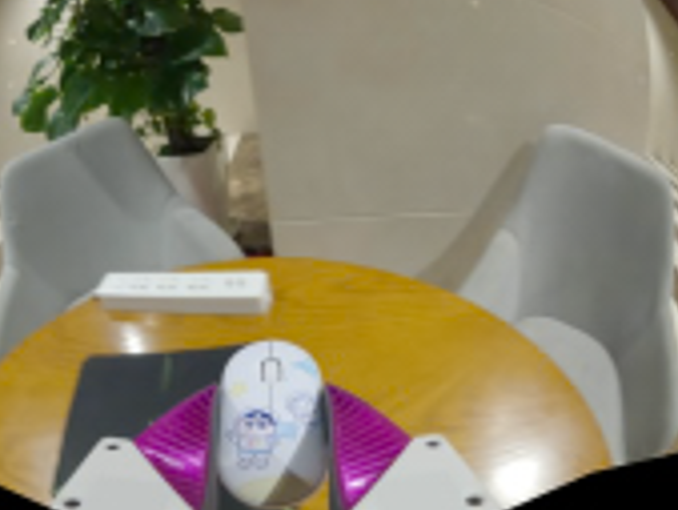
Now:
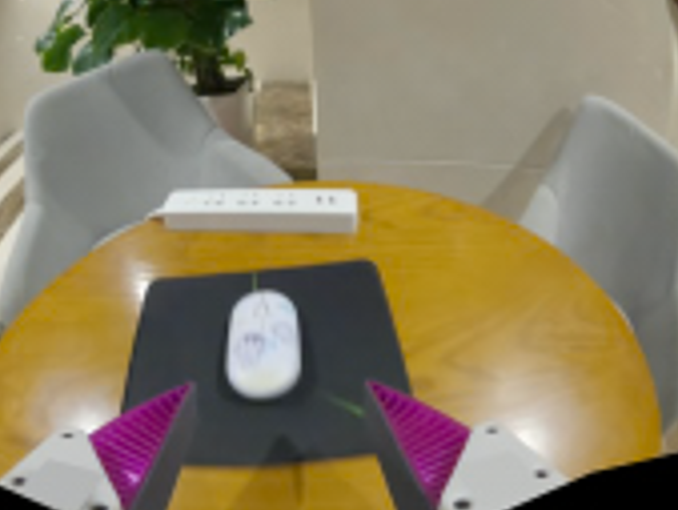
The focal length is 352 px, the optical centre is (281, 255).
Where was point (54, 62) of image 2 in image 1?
[32, 122]
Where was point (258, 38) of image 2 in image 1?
[229, 92]
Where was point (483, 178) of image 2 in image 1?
[442, 228]
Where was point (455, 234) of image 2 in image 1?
[369, 308]
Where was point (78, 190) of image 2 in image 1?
[49, 256]
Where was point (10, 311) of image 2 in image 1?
out of view
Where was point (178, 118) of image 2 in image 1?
[140, 186]
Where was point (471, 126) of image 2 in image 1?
[424, 177]
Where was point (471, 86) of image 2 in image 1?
[420, 136]
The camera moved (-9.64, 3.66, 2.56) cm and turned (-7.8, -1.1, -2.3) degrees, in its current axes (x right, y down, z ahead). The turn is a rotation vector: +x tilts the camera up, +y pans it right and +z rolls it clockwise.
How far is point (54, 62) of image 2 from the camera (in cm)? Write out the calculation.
Same point in image 1: (32, 122)
Lens distortion: too large to triangulate
Depth ≈ 113.0 cm
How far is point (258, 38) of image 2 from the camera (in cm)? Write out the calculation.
Same point in image 1: (229, 92)
Lens distortion: too large to triangulate
Depth ≈ 289.2 cm
